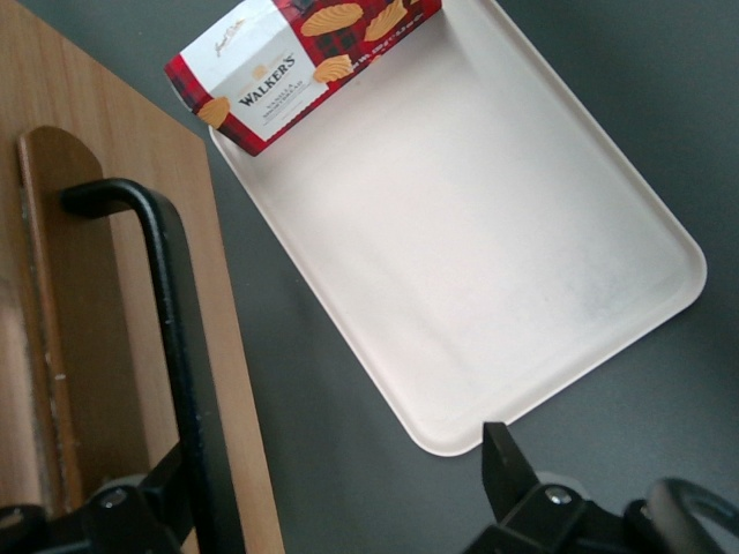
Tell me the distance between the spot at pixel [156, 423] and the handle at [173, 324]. about 61 millimeters
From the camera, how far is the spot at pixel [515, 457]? about 114 millimeters
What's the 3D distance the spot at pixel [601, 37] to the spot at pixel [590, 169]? about 111 millimeters
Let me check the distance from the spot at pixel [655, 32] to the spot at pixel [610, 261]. about 190 millimeters
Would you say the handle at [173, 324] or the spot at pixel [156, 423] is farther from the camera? the spot at pixel [156, 423]
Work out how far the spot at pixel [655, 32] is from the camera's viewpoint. about 357 millimeters
